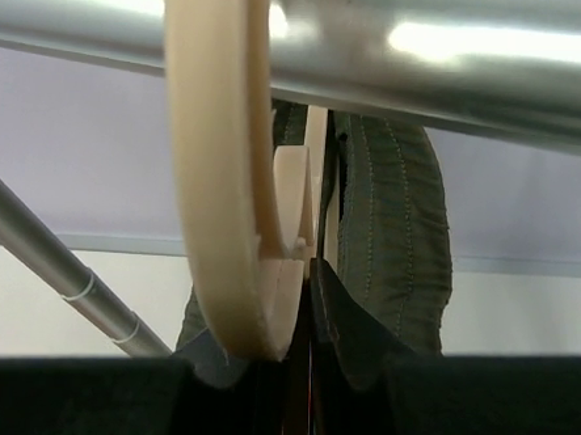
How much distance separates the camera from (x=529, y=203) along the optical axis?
516mm

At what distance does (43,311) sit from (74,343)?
7.3 centimetres

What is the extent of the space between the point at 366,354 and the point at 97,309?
0.26 metres

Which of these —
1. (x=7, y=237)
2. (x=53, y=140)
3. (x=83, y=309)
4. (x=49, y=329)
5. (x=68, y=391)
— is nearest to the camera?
(x=68, y=391)

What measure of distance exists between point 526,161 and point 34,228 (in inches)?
15.94

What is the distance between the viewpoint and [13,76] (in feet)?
1.55

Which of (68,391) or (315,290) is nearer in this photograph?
(68,391)

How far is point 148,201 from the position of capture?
2.050ft

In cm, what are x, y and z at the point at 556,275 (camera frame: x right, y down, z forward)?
(30.9, 6.8, 58.7)

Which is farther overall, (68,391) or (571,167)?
(571,167)

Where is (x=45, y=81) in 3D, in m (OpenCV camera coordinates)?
(-0.226, -0.125, 0.472)

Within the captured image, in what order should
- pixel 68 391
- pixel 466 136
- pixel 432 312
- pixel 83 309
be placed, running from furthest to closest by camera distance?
pixel 466 136, pixel 83 309, pixel 432 312, pixel 68 391

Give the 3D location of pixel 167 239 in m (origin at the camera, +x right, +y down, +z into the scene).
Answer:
(-0.167, 0.029, 0.702)

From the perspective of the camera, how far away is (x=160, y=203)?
627 millimetres

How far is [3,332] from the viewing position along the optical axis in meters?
0.67

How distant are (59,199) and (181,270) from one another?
0.18 m

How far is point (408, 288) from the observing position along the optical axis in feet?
0.63

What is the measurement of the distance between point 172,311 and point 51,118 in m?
0.27

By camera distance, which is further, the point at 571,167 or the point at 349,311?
the point at 571,167

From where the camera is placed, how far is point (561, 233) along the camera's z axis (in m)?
0.55

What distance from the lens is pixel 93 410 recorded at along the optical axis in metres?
0.03

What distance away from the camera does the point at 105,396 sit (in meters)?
0.03

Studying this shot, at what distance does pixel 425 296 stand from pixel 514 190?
35.7cm
